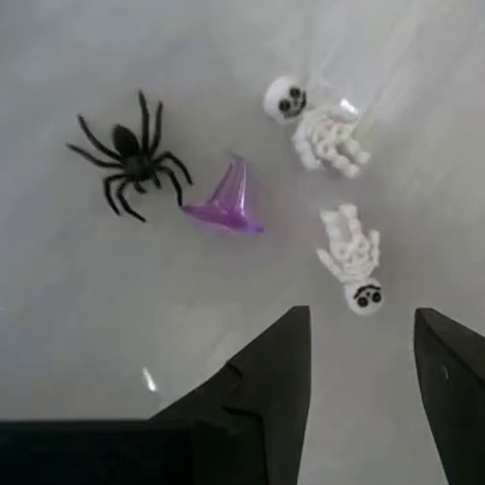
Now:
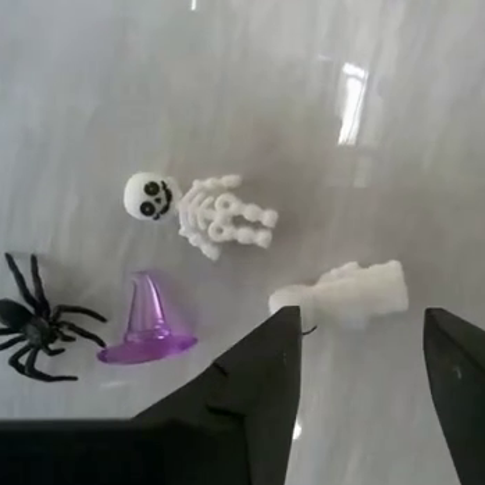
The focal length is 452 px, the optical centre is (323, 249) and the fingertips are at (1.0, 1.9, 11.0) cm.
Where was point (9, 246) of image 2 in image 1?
[147, 87]
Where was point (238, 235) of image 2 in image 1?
[337, 160]
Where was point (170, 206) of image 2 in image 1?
[301, 112]
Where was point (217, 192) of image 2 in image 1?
[337, 120]
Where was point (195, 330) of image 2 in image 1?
[263, 221]
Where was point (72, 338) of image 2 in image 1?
[160, 185]
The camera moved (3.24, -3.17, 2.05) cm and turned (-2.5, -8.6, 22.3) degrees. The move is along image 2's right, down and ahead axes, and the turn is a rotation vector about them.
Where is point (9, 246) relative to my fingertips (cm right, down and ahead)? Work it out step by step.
In image 1: (147, 87)
Lens distortion: small
With the camera's turn undone = (147, 87) rotated by (2.5, 8.6, -22.3) degrees = (169, 138)
Parallax in x = 169 − 9 = 160 px
Pixels from centre = 169 − 323 = -154 px
Depth = (focal length × move right − pixels from centre × move ahead) / parallax = (452 × 3.24 − (-154) × 2.05) / 160 = (1464.48 − (-315.7)) / 160 = 1780.18 / 160 = 11.1 cm
Right of the camera = (x − centre x) × depth / focal length = (9 − 323) × 11.1 / 452 = -7.7 cm
Down from the camera = (y − centre y) × depth / focal length = (246 − 249) × 11.1 / 452 = -0.1 cm
From the fingertips = (right, down, depth) − fingertips = (-7.7, -0.1, 11.1) − (1.0, 1.9, 11.0) = (-8.7, -2.0, 0.1) cm
If I closed now, would that point be between the fingertips? no
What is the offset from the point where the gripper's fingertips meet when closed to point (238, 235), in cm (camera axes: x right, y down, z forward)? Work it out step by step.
In image 1: (337, 160)
Lens distortion: small
With the camera's turn undone = (337, 160) rotated by (2.5, 8.6, -22.3) degrees = (365, 127)
Parallax in x = 365 − 238 = 127 px
Pixels from centre = 365 − 323 = 42 px
Depth = (focal length × move right − pixels from centre × move ahead) / parallax = (452 × 3.24 − 42 × 2.05) / 127 = (1464.48 − 86.1) / 127 = 1378.38 / 127 = 10.9 cm
Right of the camera = (x − centre x) × depth / focal length = (238 − 323) × 10.9 / 452 = -2.0 cm
Down from the camera = (y − centre y) × depth / focal length = (235 − 249) × 10.9 / 452 = -0.3 cm
From the fingertips = (right, down, depth) − fingertips = (-2.0, -0.3, 10.9) − (1.0, 1.9, 11.0) = (-3.0, -2.2, -0.1) cm
If I closed now, would that point be between the fingertips? no
